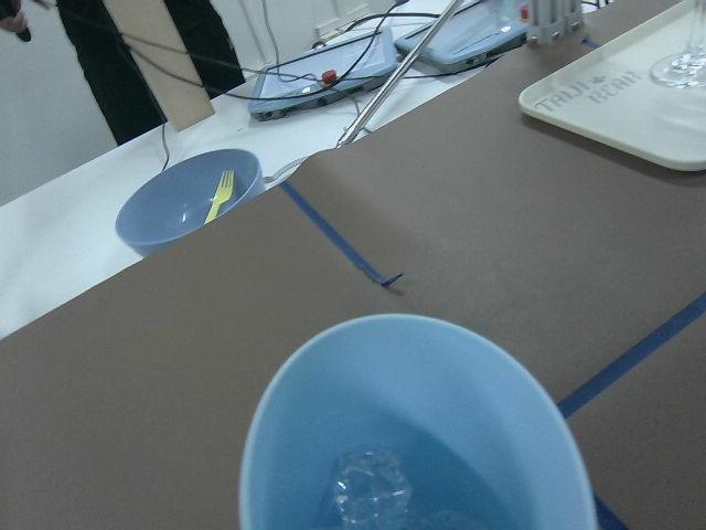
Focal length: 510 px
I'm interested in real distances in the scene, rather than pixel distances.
The distance from the point at x=475, y=218 to the point at x=681, y=463 is 24.1 cm.
The range from the camera to the point at x=686, y=80 is 49.6 cm.
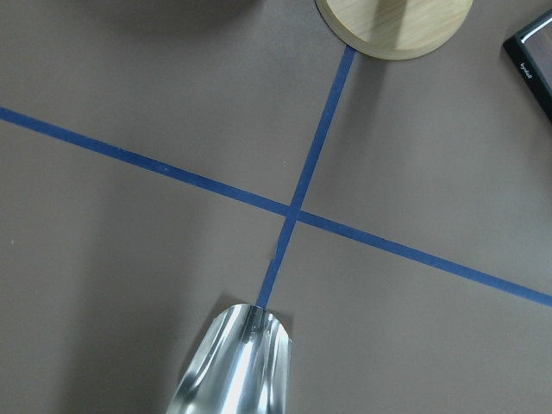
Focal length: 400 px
The distance from the point at x=320, y=263 to the point at x=474, y=166 is 17.1 cm.
The range from the camera to the point at x=474, y=166 is 37.2 cm.
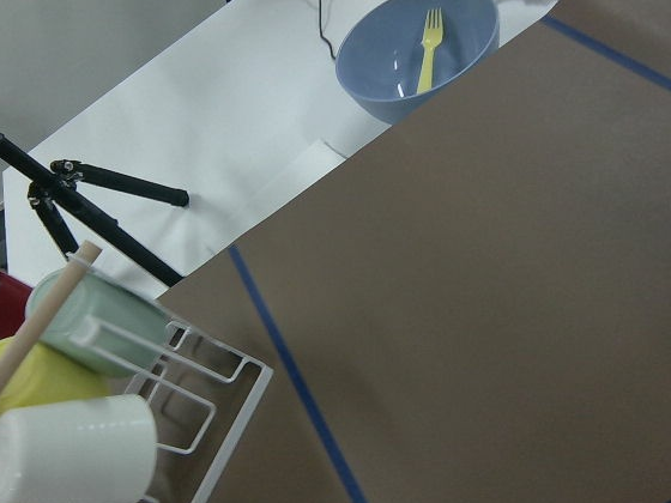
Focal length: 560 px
The distance from the point at x=301, y=225 to the point at x=636, y=395 is 32.2 cm.
The range from the camera to the point at x=543, y=328 is 39.8 cm.
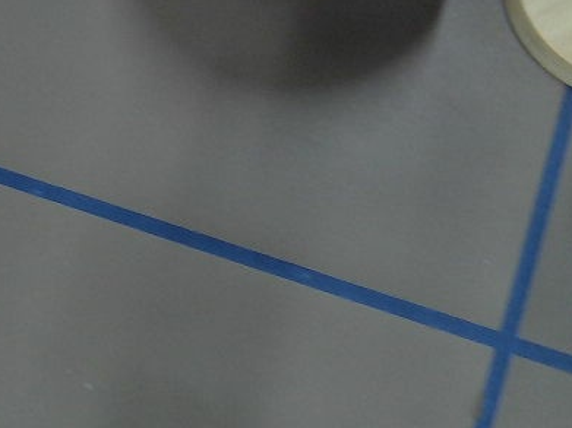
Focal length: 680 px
The distance from the point at x=356, y=349 to the point at x=443, y=292 is 6.1 cm.
The range from the camera to the point at x=562, y=322 is 40.3 cm.
